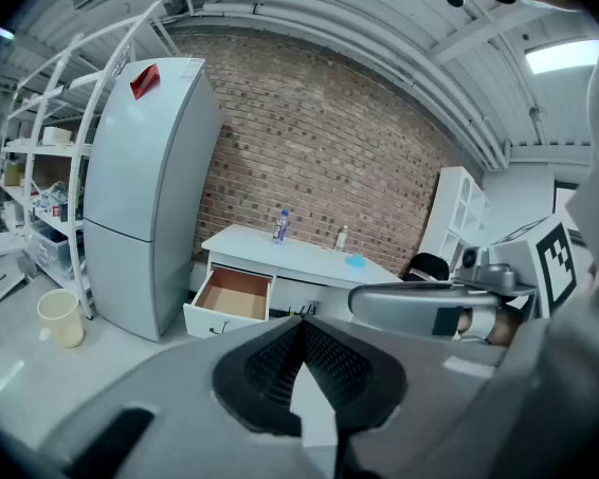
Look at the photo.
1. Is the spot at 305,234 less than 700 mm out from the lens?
no
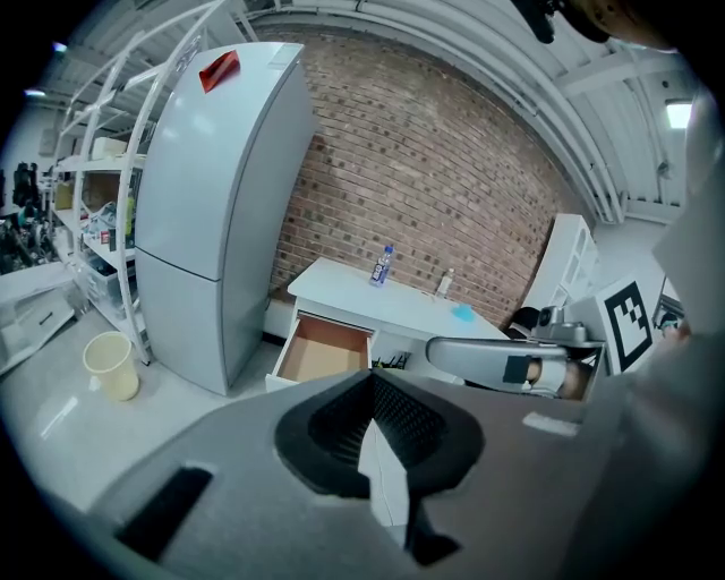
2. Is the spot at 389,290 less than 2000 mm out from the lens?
yes
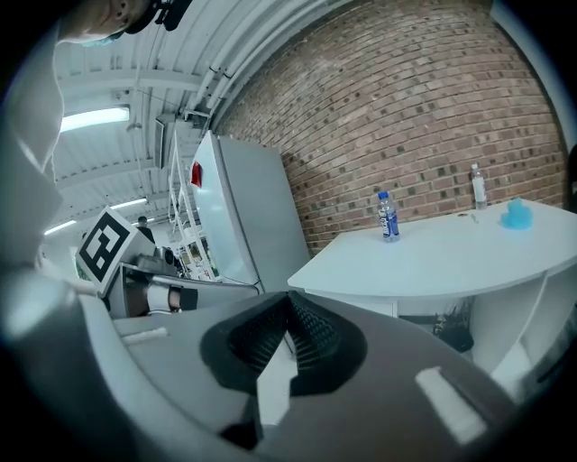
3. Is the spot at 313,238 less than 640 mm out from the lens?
no
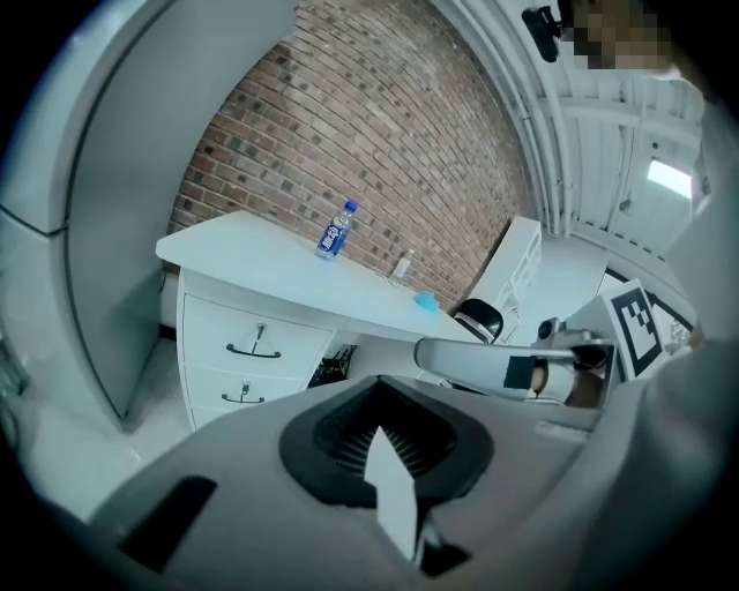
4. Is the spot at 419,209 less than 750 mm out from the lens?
no
